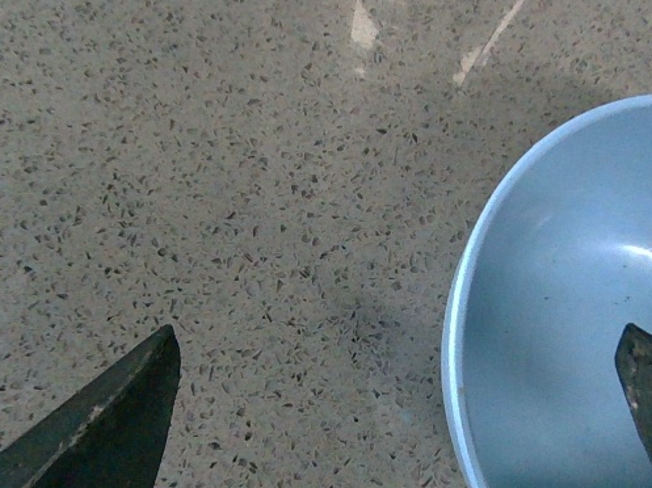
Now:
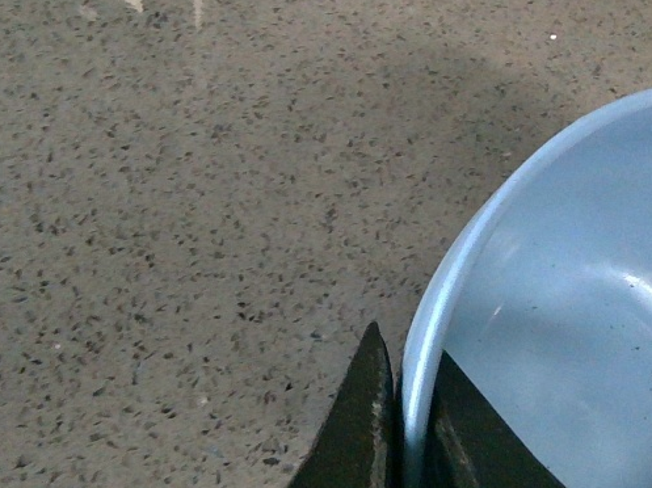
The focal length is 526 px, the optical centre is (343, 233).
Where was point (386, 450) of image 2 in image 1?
on the gripper
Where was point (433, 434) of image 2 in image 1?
on the gripper
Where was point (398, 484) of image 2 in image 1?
on the gripper
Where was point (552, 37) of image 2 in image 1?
out of view
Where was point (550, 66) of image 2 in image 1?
out of view
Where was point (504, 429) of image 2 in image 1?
on the gripper
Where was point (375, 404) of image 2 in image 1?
on the gripper
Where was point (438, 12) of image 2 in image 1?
out of view
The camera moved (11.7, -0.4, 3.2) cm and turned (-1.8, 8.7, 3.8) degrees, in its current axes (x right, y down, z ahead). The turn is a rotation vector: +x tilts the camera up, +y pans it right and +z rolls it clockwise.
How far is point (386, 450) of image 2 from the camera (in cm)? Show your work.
In image 1: it moves with the camera, so can't triangulate
Depth ~ 6.9 cm
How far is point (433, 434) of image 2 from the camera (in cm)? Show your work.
In image 1: it moves with the camera, so can't triangulate
Depth ~ 7.3 cm
